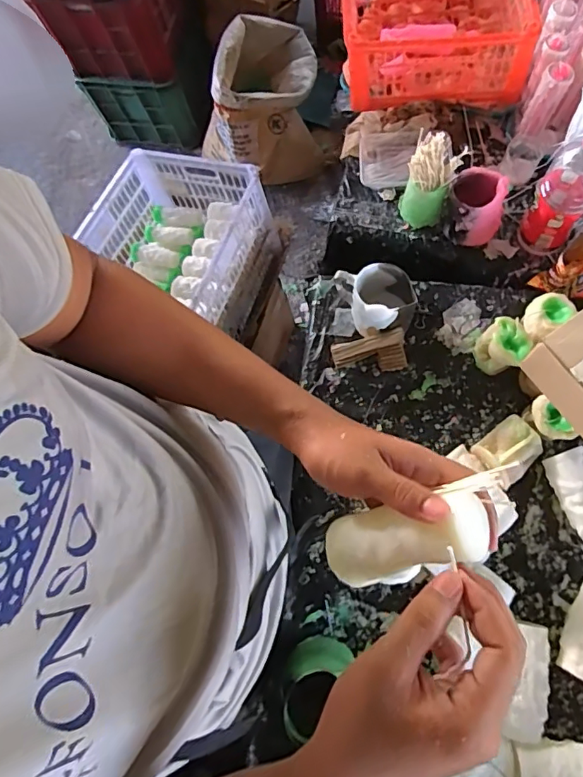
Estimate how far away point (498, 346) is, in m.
0.721
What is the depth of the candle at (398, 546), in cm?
35.2
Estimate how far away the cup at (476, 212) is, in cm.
81.8
